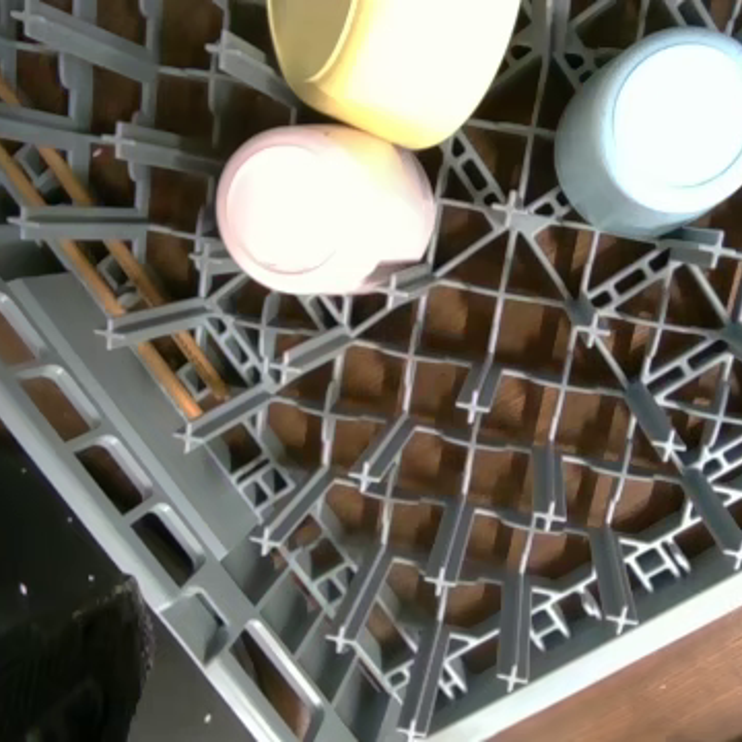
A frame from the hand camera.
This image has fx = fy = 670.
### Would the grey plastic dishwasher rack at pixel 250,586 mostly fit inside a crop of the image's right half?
No.

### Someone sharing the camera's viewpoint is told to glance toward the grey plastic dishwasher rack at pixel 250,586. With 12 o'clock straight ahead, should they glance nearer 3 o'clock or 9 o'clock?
9 o'clock.

